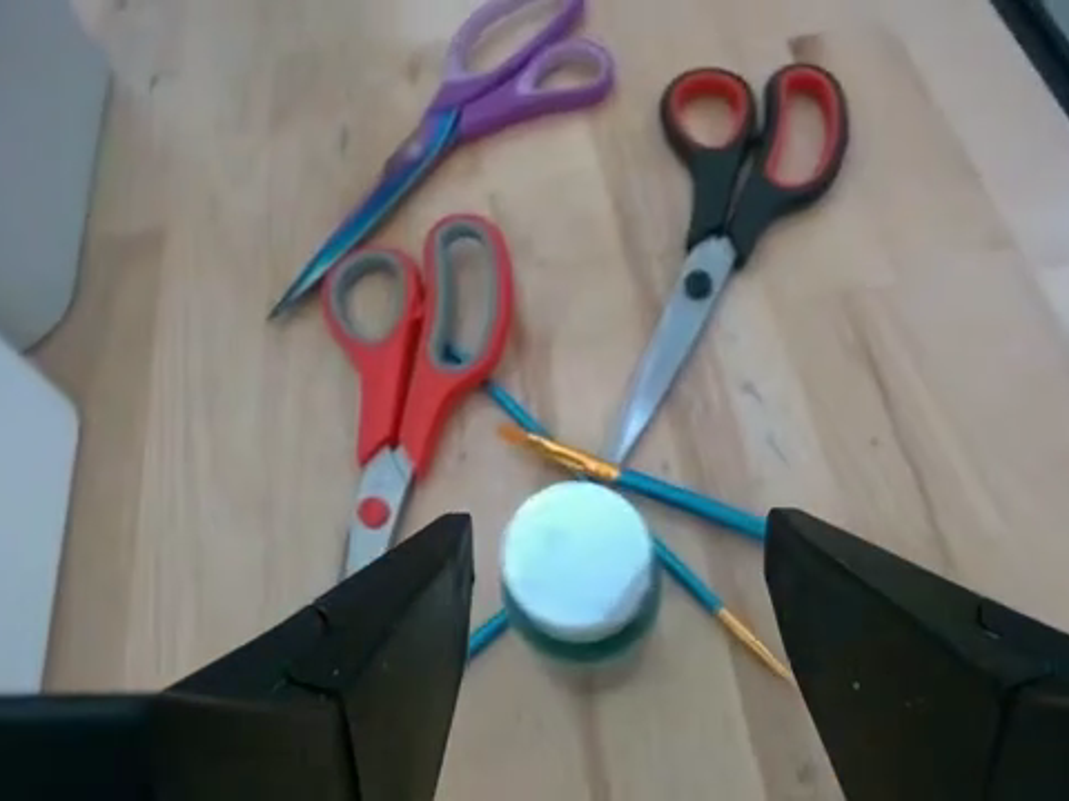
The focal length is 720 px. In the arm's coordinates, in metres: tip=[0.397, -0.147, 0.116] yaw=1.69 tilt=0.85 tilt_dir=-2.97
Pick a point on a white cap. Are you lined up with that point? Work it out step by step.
White cap: at (577, 552)
Spot straight below the gripper: (612, 569)
Offset right in the image ≈ -0.007 m
Offset up in the image ≈ 0.003 m
Image right, in the arm's axes = (cos(yaw), sin(yaw)) = (cos(1.69), sin(1.69)) = (-0.119, 0.993)
Image up, in the arm's axes = (-sin(yaw), cos(yaw)) = (-0.993, -0.119)
Move = offset right * image right + offset up * image up = -0.007 * (-0.119, 0.993) + 0.003 * (-0.993, -0.119) = (-0.002, -0.007) m
Goal = tip + move = (0.397, -0.147) + (-0.002, -0.007) = (0.395, -0.154) m
Distance to move = sqrt((-0.002)^2 + (-0.007)^2) = 0.007 m
Lined up (within 0.02 m)? 0.007 < 0.02, so yes
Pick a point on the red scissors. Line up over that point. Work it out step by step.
Red scissors: at (419, 377)
Spot straight below the gripper: (612, 569)
Offset right in the image ≈ -0.061 m
Offset up in the image ≈ 0.093 m
Image right, in the arm's axes = (cos(yaw), sin(yaw)) = (cos(1.69), sin(1.69)) = (-0.119, 0.993)
Image up, in the arm's axes = (-sin(yaw), cos(yaw)) = (-0.993, -0.119)
Move = offset right * image right + offset up * image up = -0.061 * (-0.119, 0.993) + 0.093 * (-0.993, -0.119) = (-0.085, -0.072) m
Goal = tip + move = (0.397, -0.147) + (-0.085, -0.072) = (0.312, -0.219) m
Distance to move = sqrt((-0.085)^2 + (-0.072)^2) = 0.111 m
Lined up before the move (within 0.02 m)? 0.111 >= 0.02, so no
